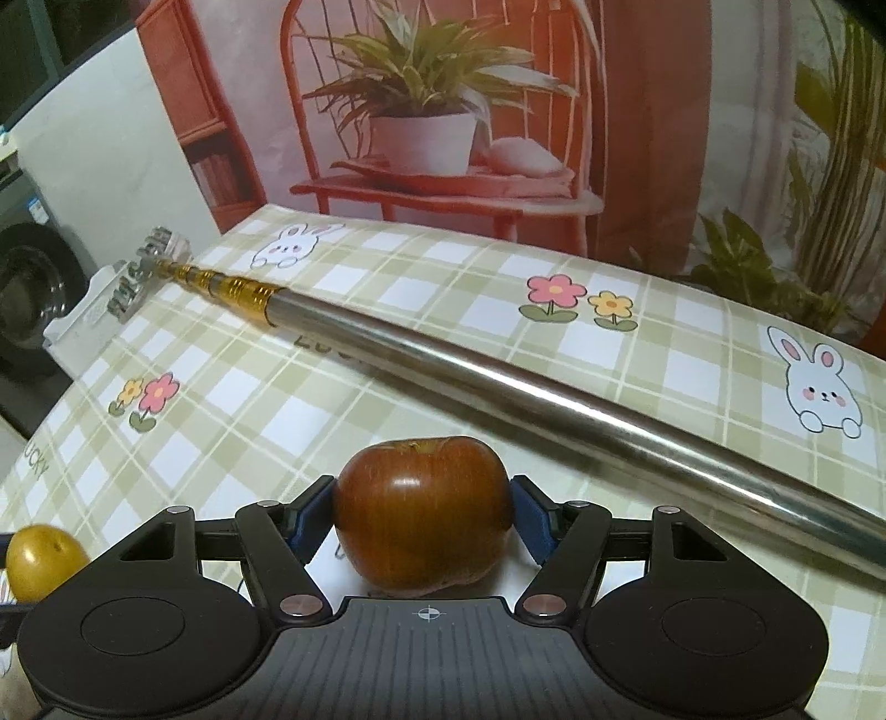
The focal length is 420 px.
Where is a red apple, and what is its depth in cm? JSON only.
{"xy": [422, 511], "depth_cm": 11.0}
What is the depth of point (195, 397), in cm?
26.9
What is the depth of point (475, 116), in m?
0.404
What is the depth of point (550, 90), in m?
0.342
